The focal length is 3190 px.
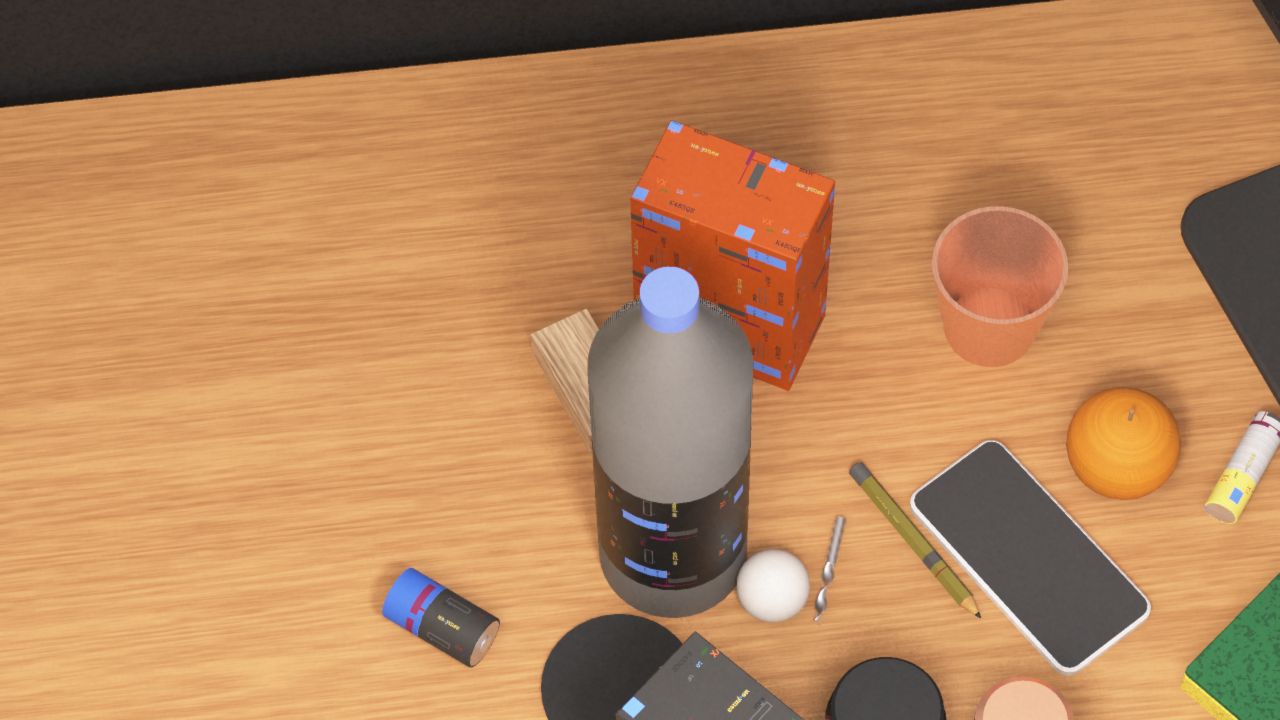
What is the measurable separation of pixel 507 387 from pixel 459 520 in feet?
0.306

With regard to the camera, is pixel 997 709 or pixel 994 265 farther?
pixel 994 265

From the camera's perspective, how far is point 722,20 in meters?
2.082

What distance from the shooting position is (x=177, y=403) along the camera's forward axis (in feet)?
6.374

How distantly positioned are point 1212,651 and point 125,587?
636 mm

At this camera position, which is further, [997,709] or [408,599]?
[408,599]

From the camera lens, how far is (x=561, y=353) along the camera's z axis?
1.927m

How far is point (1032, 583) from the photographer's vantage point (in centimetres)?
186.9

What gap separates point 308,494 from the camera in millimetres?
1912

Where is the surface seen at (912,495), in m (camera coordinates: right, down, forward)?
(0.162, 0.081, 1.898)

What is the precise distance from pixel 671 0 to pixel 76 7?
37.8 centimetres

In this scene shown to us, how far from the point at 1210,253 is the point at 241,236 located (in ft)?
1.979

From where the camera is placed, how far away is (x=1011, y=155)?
2.018 meters

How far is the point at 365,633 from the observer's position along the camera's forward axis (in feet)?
6.132

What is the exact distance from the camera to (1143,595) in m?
1.864

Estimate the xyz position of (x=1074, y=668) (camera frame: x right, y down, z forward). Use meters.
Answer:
(0.251, 0.178, 1.843)

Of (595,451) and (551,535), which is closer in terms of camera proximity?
(595,451)
